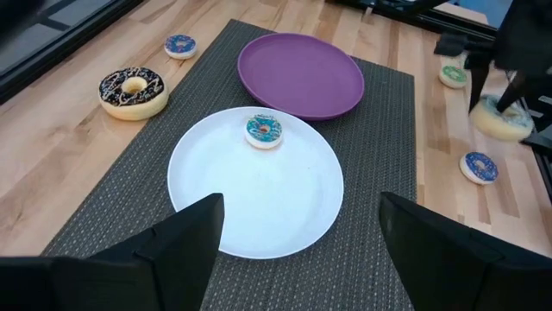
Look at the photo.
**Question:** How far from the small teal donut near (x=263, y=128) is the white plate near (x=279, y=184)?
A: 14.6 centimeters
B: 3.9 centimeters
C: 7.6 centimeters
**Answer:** C

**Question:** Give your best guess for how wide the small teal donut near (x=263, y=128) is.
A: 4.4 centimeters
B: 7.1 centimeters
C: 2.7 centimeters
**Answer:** A

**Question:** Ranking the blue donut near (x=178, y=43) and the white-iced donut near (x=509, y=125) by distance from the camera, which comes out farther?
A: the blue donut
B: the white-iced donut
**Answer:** A

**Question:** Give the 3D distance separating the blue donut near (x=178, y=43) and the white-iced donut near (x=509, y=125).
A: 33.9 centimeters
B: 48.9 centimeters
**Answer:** B

